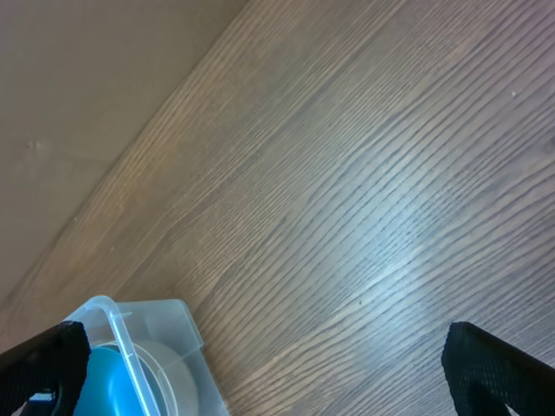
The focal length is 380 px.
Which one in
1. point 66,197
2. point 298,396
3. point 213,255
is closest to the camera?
point 298,396

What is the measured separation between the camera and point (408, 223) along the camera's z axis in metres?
0.393

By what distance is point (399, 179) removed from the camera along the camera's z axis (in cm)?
39.9

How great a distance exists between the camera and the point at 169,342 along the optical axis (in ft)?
1.576

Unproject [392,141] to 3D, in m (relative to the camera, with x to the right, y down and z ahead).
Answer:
(0.122, -0.071, 0.405)

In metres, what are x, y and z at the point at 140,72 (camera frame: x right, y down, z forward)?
(-0.179, -0.178, 0.480)

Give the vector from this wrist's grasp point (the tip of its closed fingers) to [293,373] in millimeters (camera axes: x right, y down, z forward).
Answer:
(22, 157, 339)

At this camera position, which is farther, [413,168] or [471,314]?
[413,168]

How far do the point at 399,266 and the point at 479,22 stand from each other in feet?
0.839

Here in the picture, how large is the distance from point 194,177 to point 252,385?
0.276 metres

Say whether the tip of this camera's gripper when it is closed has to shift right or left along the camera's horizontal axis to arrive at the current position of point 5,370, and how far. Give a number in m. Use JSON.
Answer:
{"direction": "left", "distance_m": 0.044}

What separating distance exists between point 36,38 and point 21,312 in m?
0.511

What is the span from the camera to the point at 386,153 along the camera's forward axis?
406 mm

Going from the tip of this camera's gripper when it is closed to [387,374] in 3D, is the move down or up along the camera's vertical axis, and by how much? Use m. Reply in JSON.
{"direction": "down", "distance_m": 0.138}

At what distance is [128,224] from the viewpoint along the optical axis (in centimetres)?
55.6

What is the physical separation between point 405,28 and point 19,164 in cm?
49.4

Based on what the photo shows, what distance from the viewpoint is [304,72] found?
0.452 meters

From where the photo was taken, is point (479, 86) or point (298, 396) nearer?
point (479, 86)

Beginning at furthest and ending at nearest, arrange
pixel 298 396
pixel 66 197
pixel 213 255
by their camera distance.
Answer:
pixel 66 197 → pixel 213 255 → pixel 298 396

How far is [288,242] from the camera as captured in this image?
0.447 metres

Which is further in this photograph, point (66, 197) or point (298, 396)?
point (66, 197)

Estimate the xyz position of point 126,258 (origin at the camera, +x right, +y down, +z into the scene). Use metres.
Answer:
(-0.227, 0.076, 0.554)

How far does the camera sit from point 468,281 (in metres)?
0.366

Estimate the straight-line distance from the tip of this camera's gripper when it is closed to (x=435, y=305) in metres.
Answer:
0.330

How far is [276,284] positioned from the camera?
1.474 feet

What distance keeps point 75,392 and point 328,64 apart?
16.74 inches

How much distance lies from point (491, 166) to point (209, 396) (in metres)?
0.420
